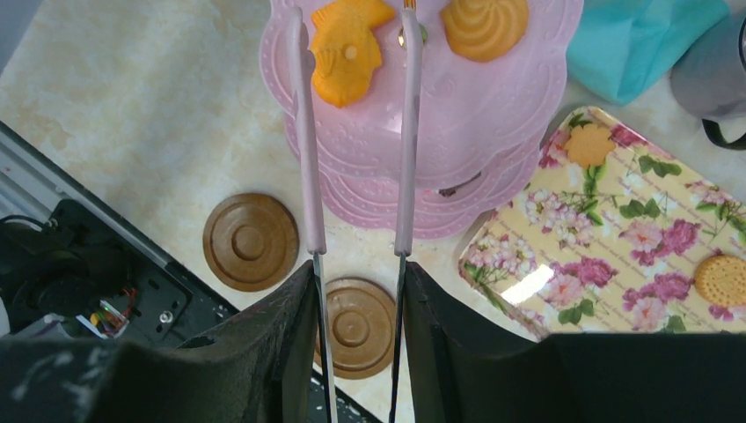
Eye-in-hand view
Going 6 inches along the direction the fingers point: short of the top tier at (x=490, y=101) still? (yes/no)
no

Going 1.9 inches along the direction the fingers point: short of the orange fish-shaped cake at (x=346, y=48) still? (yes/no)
yes

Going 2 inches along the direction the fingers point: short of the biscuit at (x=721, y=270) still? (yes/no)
yes

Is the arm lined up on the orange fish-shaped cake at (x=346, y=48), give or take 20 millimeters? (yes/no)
no

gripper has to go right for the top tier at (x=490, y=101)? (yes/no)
yes

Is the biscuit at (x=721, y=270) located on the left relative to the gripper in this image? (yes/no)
no

